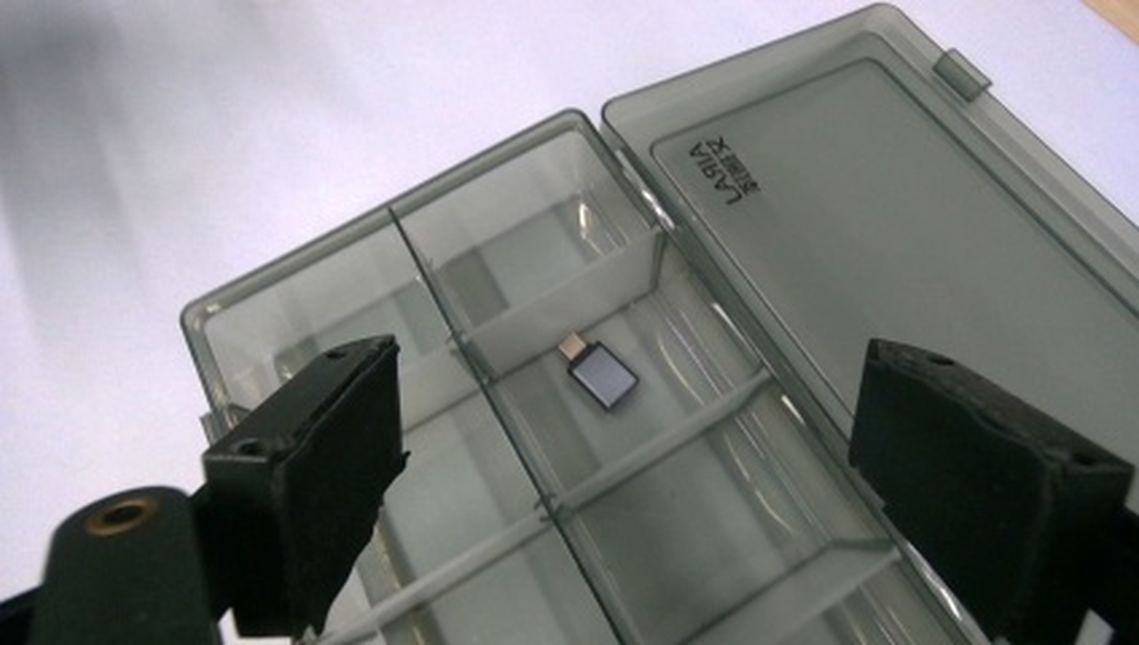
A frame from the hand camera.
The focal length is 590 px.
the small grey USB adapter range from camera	183 millimetres
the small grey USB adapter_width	14 millimetres
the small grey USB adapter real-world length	27 millimetres
